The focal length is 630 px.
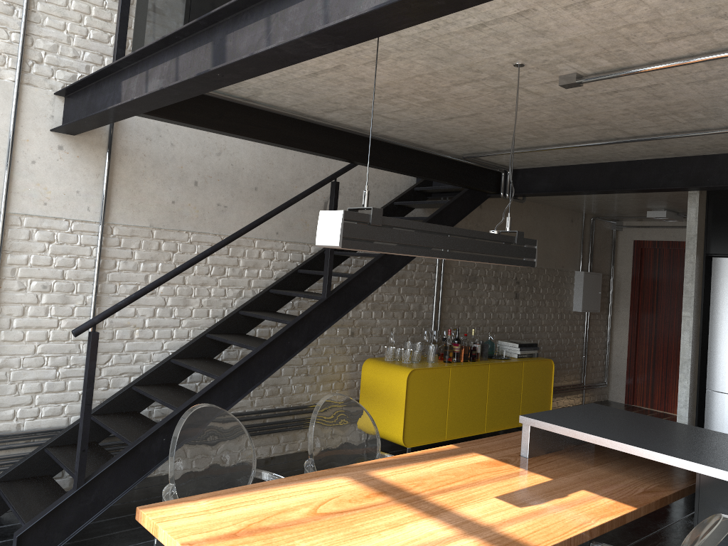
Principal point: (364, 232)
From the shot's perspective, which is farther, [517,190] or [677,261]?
[677,261]

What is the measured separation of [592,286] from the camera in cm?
810

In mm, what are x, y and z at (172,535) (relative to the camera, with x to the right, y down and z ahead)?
(-568, 900, 1866)

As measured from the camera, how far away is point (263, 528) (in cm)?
196

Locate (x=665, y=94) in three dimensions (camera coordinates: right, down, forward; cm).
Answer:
(140, -64, 292)

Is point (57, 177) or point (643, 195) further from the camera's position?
point (643, 195)

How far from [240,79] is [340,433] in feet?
5.47

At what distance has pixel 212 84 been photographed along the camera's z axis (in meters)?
2.54

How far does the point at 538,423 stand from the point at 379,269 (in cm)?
186

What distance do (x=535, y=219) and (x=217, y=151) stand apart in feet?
13.8

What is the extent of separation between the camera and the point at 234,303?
188 inches

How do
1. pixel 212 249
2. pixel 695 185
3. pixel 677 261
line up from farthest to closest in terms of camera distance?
pixel 677 261 > pixel 695 185 > pixel 212 249

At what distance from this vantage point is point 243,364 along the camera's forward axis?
3.79 m

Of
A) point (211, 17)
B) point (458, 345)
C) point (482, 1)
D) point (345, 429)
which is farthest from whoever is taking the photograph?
point (458, 345)

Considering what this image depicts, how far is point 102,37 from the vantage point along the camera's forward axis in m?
4.11

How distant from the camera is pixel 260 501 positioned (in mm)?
2180

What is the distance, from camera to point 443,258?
2271 mm

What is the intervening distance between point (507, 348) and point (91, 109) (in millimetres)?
4551

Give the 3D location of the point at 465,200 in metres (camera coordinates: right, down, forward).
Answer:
(0.83, -0.26, 5.15)

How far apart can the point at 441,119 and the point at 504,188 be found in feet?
5.77

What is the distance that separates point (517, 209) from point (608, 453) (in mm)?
4295

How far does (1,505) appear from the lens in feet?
11.7

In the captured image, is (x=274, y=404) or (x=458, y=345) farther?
(x=458, y=345)
